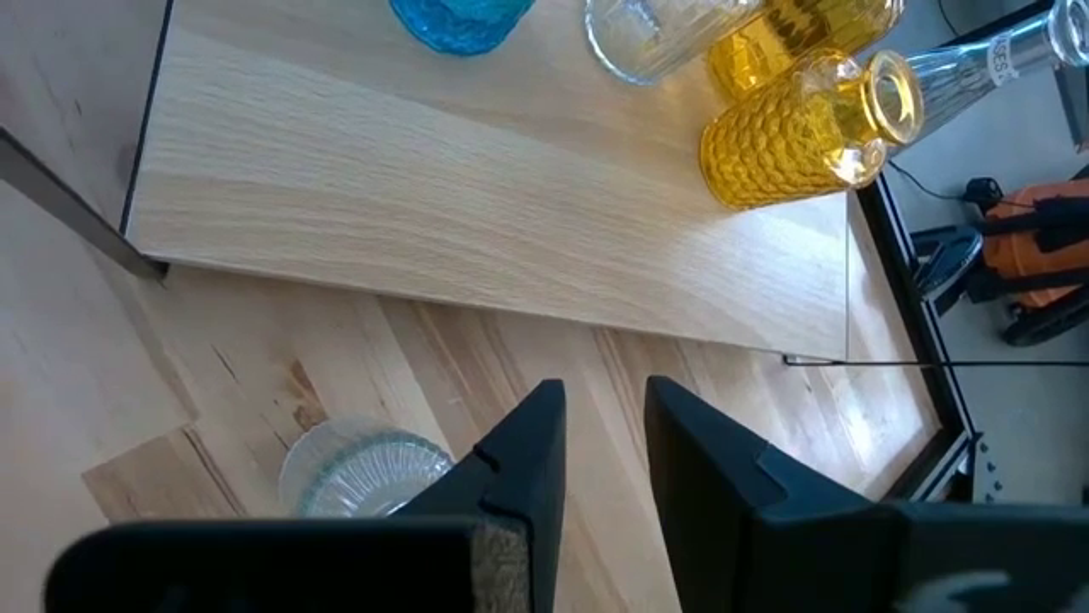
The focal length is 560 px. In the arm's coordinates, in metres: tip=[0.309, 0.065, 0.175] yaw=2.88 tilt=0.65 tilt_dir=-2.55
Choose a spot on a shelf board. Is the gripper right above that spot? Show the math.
Shelf board: pixel (494, 205)
Going straight down, the gripper lands at: (408, 383)
Error right in the picture: about 0.027 m
Error up in the picture: about 0.084 m
Picture right, in the arm's axes = (cos(yaw), sin(yaw)) = (cos(2.88), sin(2.88)) = (-0.966, 0.259)
Picture up, in the arm's axes = (-sin(yaw), cos(yaw)) = (-0.259, -0.966)
Move = error right * picture right + error up * picture up = 0.027 * (-0.966, 0.259) + 0.084 * (-0.259, -0.966) = (-0.048, -0.074) m
New position = tip + move = (0.309, 0.065) + (-0.048, -0.074) = (0.261, -0.009) m
Length of the move = sqrt((-0.048)^2 + (-0.074)^2) = 0.088 m
Lined up (within 0.02 m)? 0.088 >= 0.02, so no
